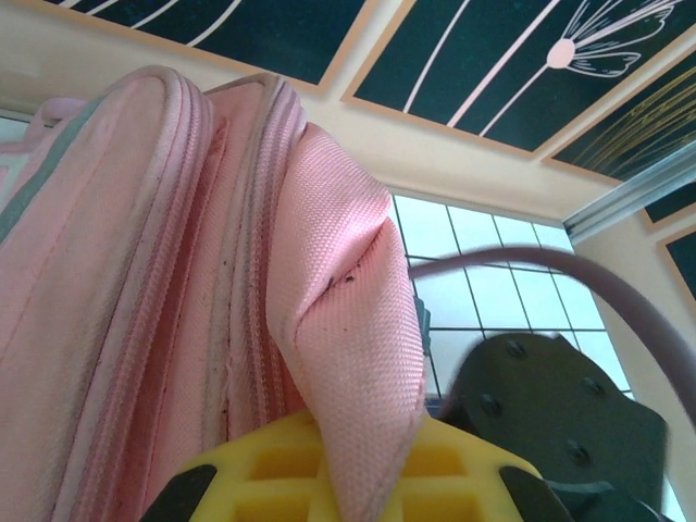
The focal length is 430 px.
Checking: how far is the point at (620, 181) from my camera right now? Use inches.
I'd estimate 29.5 in.
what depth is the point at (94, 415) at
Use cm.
The camera is 9.5 cm from the point at (94, 415).
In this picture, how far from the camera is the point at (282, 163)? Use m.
It's 0.108 m away.
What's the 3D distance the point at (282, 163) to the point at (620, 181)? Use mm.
It comes to 822 mm.
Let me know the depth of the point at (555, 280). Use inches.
Looks like 28.0 in.
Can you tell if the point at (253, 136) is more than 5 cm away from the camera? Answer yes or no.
yes
